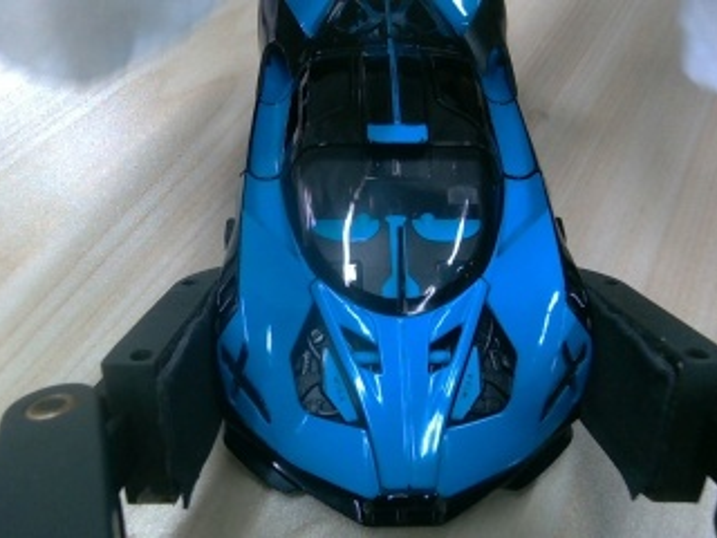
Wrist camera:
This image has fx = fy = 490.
I need the actual distance from the glossy blue toy car @ (393, 258) to point (556, 184), not the on-screen one.
[1] 0.105 m [2] 0.067 m [3] 0.164 m
2

Looking at this photo, is point (467, 209) or point (160, 265) farther from where the picture was taken?
[1] point (467, 209) [2] point (160, 265)
2

At what distance from the camera does the glossy blue toy car @ (393, 258) appear?
[1] 0.091 m [2] 0.060 m
1

How far is point (373, 32) from me, looking through this camera?
[1] 0.203 m [2] 0.109 m
2

